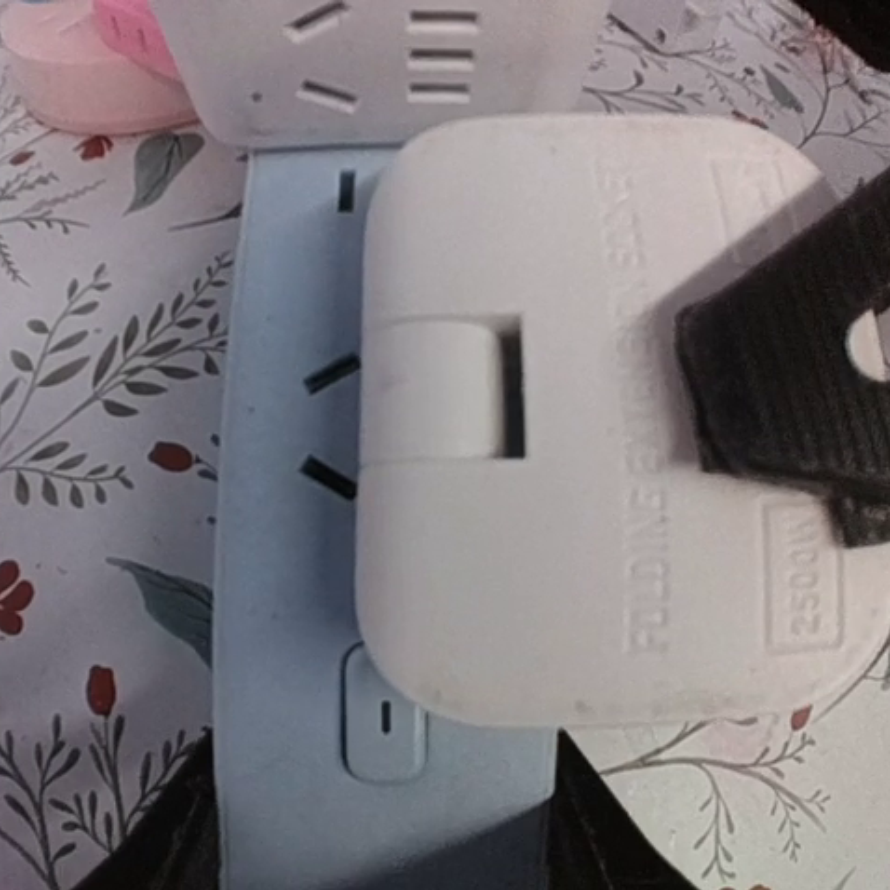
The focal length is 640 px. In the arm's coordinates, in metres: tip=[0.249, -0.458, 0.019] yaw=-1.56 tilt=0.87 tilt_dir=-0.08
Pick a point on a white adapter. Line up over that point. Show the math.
White adapter: pixel (557, 572)
Going straight down, the gripper lands at: (385, 760)
Offset right in the image ≈ 0.010 m
Offset up in the image ≈ 0.021 m
Image right, in the arm's axes = (cos(yaw), sin(yaw)) = (cos(-1.56), sin(-1.56)) = (0.011, -1.000)
Image up, in the arm's axes = (-sin(yaw), cos(yaw)) = (1.000, 0.011)
Move = offset right * image right + offset up * image up = 0.010 * (0.011, -1.000) + 0.021 * (1.000, 0.011) = (0.021, -0.010) m
Target = tip + move = (0.249, -0.458) + (0.021, -0.010) = (0.270, -0.468) m
Length of the move = sqrt(0.021^2 + (-0.010)^2) = 0.023 m
Lined up to begin with (within 0.02 m)? 0.023 >= 0.02, so no
